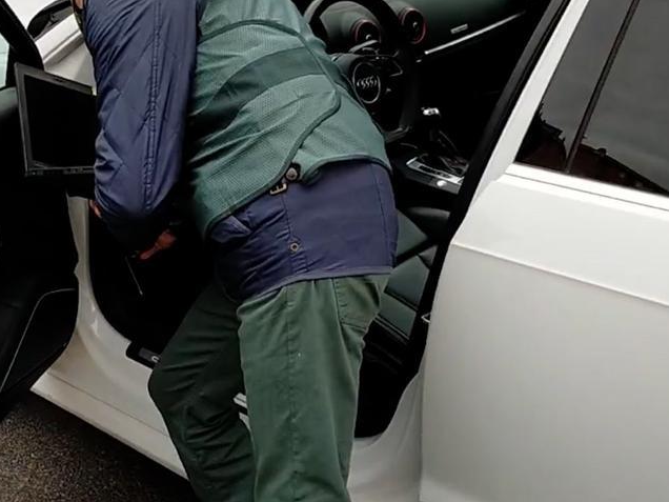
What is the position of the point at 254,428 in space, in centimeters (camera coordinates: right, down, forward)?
(-14, 30, 157)

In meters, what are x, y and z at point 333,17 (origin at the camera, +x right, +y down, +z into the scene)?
(0.00, -0.58, 2.29)

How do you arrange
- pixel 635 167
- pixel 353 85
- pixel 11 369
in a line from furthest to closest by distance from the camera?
pixel 353 85 > pixel 11 369 > pixel 635 167

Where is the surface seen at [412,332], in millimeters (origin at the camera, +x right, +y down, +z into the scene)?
(144, 150, 1701)

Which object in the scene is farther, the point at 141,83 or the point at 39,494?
the point at 39,494

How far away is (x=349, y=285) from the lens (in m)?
1.54

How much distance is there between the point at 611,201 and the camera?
4.53 feet

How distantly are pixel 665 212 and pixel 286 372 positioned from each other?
64 centimetres

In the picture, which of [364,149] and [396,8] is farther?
[396,8]

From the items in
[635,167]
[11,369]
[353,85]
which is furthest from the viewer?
[353,85]

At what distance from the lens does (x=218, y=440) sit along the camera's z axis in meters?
1.88

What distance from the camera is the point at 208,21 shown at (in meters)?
1.56

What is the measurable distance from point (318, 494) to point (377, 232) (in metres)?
0.46

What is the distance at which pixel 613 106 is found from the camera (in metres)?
1.43

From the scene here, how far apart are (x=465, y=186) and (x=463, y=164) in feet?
3.43

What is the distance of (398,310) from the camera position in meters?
2.20

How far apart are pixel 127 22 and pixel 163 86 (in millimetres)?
125

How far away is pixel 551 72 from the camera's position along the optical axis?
1.49 m

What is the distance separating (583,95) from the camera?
4.76 ft

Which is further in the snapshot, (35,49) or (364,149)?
(35,49)

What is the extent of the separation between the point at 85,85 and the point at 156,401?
2.22 feet

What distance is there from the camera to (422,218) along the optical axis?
246cm

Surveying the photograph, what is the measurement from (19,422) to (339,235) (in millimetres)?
1441
